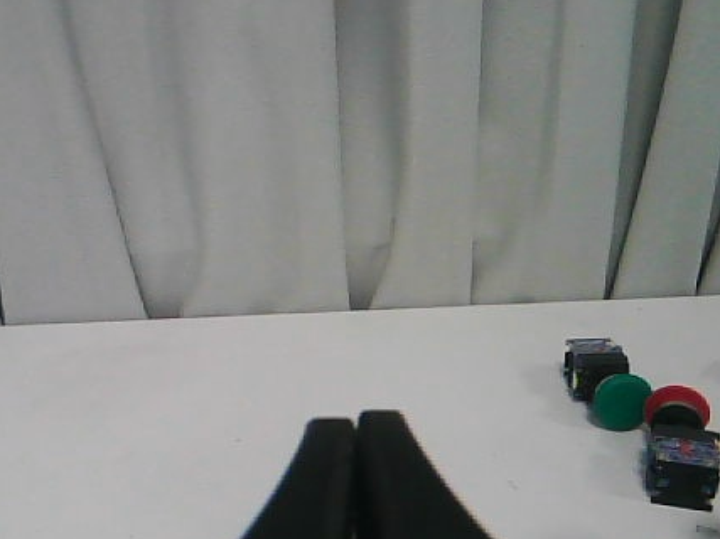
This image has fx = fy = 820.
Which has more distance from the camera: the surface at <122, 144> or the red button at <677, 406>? The surface at <122, 144>.
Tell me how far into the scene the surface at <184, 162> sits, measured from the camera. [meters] 0.644 meters.
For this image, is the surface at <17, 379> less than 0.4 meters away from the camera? No.
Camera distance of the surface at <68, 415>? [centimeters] 58.4 centimeters.
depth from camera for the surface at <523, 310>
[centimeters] 71.5 centimeters.
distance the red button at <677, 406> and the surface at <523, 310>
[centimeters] 22.4 centimeters.
